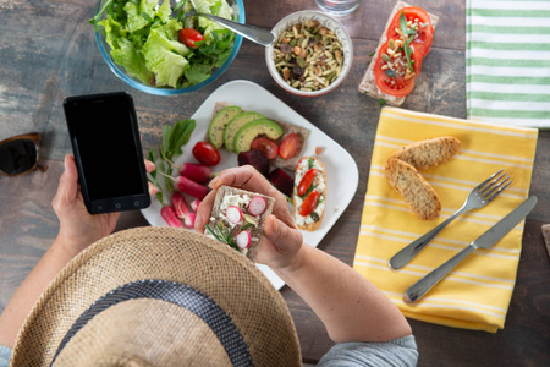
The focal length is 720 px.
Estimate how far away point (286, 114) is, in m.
0.974
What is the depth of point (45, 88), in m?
0.991
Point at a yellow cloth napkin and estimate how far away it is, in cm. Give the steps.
Location: (451, 185)
Edges: (444, 324), (451, 119)
Size in pixels = √((451 − 444)² + (324 − 119)²) = 205 px
True size ≈ 27.3 cm
Depth = focal length × true size ÷ size in pixels = 720 × 27.3 ÷ 205 = 95.9 cm
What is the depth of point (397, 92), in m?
0.953
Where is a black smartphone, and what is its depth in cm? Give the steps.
Location: (108, 152)
Edges: (93, 94), (121, 211)
Size in pixels = √((121 − 93)² + (211 − 94)²) = 120 px
True size ≈ 14.0 cm
Depth = focal length × true size ÷ size in pixels = 720 × 14.0 ÷ 120 = 84.0 cm
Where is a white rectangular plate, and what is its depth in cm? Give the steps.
Location: (279, 113)
Edges: (196, 113), (352, 196)
Size in pixels = √((352 − 196)² + (196 − 113)²) = 177 px
True size ≈ 23.9 cm
Depth = focal length × true size ÷ size in pixels = 720 × 23.9 ÷ 177 = 97.2 cm
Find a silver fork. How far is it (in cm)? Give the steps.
Location: (468, 204)
Edges: (390, 267), (507, 175)
Size in pixels = √((507 − 390)² + (267 − 175)²) = 149 px
True size ≈ 19.7 cm
Depth = focal length × true size ÷ size in pixels = 720 × 19.7 ÷ 149 = 95.2 cm
